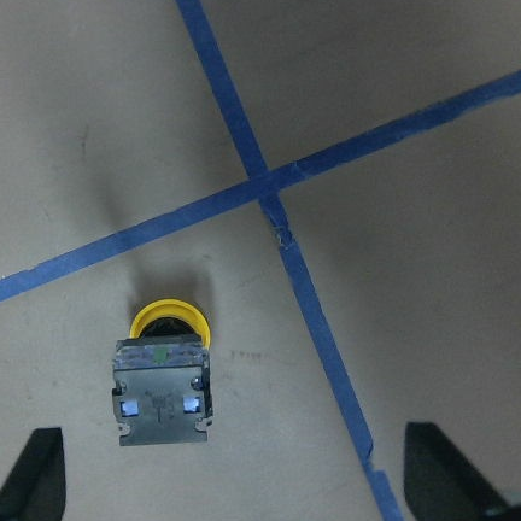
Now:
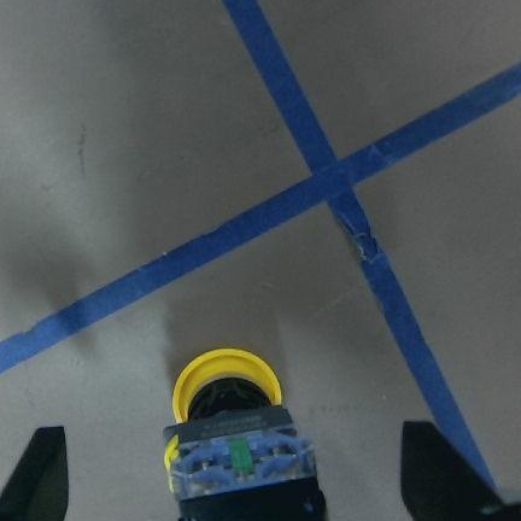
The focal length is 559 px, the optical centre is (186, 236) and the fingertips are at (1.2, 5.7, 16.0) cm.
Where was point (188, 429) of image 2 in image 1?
[131, 340]
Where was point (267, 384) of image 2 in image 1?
[200, 328]
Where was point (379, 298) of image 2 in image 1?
[290, 276]
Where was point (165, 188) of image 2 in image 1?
[142, 177]
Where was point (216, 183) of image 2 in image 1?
[178, 178]
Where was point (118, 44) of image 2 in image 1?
[118, 71]
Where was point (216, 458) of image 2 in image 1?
[144, 354]
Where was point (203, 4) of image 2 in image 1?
[180, 49]
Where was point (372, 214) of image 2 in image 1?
[290, 213]
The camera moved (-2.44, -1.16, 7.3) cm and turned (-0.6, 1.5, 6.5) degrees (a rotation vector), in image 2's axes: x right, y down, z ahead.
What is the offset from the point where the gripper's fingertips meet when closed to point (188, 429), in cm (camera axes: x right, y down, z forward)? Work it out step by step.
In image 1: (131, 340)
Lens distortion: small
With the camera's turn undone = (131, 340) rotated by (0.6, -1.5, -6.5) degrees = (128, 341)
Shift in y = 341 - 429 = -88 px
Pixels from centre = 341 - 236 = 105 px
Depth = (focal length · move down - pixels from centre · move ahead) / shift = (559 · (-1.16) - 105 · 7.3) / (-88) = (-648.44 - 766.5) / (-88) = -1414.94 / (-88) = 16.1 cm
Right of the camera = (x - centre x) · depth / focal length = (188 - 186) · 16.1 / 559 = 0.1 cm
Down from the camera = (y - centre y) · depth / focal length = (429 - 236) · 16.1 / 559 = 5.6 cm
From the fingertips = (right, down, depth) - fingertips = (0.1, 5.6, 16.1) - (1.2, 5.7, 16.0) = (-1.1, -0.1, 0.1) cm
Would the fingertips close on that exact spot? yes
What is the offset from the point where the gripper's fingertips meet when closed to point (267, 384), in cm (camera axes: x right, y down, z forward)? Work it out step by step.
In image 1: (200, 328)
Lens distortion: small
With the camera's turn undone = (200, 328) rotated by (0.6, -1.5, -6.5) degrees = (195, 321)
Shift in x = 195 - 267 = -72 px
Pixels from centre = 195 - 186 = 9 px
Depth = (focal length · move right - pixels from centre · move ahead) / shift = (559 · (-2.44) - 9 · 7.3) / (-72) = (-1363.96 - 65.7) / (-72) = -1429.66 / (-72) = 19.9 cm
Right of the camera = (x - centre x) · depth / focal length = (267 - 186) · 19.9 / 559 = 2.9 cm
Down from the camera = (y - centre y) · depth / focal length = (384 - 236) · 19.9 / 559 = 5.3 cm
From the fingertips = (right, down, depth) - fingertips = (2.9, 5.3, 19.9) - (1.2, 5.7, 16.0) = (1.7, -0.4, 3.9) cm
Would the fingertips close on that exact spot? no
